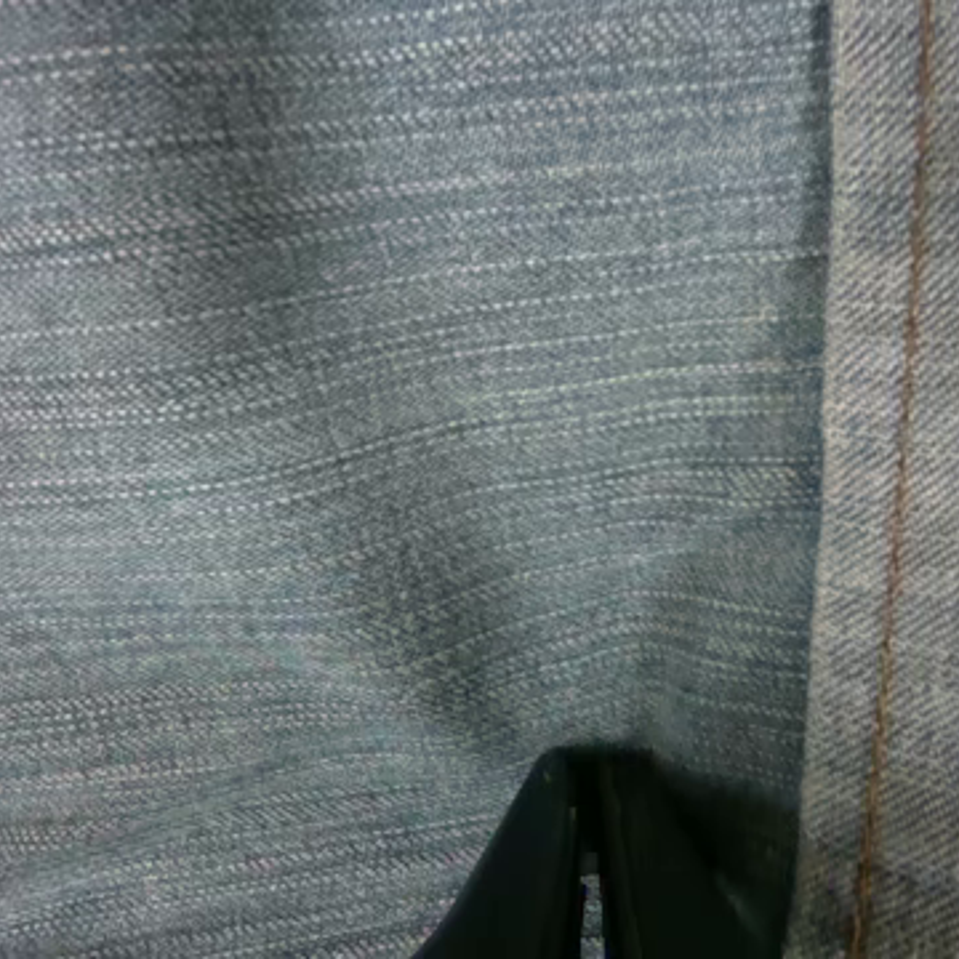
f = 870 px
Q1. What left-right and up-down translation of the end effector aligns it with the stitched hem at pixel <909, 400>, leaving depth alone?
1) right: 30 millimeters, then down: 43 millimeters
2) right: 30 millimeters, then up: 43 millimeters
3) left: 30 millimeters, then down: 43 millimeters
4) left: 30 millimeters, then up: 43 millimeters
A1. 2) right: 30 millimeters, then up: 43 millimeters

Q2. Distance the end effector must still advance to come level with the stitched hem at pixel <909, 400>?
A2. 8 millimeters.

